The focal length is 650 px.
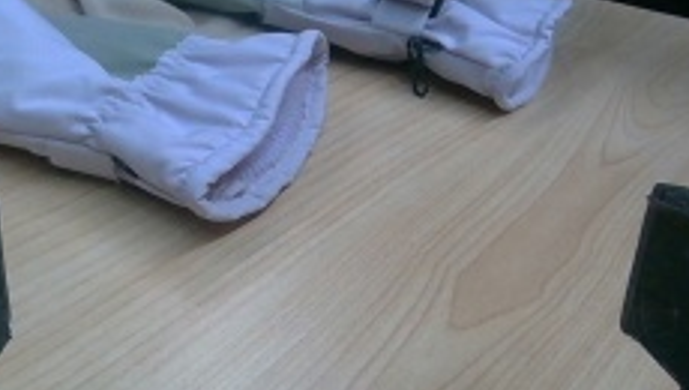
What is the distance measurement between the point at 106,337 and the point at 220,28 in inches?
8.59

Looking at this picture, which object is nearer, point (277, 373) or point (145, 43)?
point (277, 373)

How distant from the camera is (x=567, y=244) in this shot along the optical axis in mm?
232

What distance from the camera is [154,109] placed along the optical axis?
0.216m

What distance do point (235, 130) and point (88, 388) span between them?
3.78 inches

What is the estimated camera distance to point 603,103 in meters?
0.334

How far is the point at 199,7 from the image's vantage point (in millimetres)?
355

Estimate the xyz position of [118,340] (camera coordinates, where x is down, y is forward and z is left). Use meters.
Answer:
(0.039, 0.170, 0.061)

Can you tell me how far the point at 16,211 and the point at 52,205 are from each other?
12mm

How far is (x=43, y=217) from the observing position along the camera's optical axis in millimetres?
209

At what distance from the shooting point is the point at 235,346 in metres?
0.174

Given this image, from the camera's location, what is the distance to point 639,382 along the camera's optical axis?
18.3 cm

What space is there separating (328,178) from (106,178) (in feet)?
0.274

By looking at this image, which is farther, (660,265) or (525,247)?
(525,247)

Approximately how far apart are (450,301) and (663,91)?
0.216 m

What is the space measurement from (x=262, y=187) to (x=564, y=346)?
105 mm

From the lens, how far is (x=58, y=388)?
15.4cm

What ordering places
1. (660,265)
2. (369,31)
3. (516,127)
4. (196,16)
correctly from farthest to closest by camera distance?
(196,16) → (369,31) → (516,127) → (660,265)

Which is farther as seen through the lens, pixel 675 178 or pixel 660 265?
pixel 675 178

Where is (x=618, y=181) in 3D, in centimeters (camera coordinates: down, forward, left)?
(-0.5, 27.2, -10.6)

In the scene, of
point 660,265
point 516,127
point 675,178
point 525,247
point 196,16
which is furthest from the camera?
point 196,16

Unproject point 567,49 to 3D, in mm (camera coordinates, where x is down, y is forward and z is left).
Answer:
(-84, 395, -127)

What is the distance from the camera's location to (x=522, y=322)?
197 mm
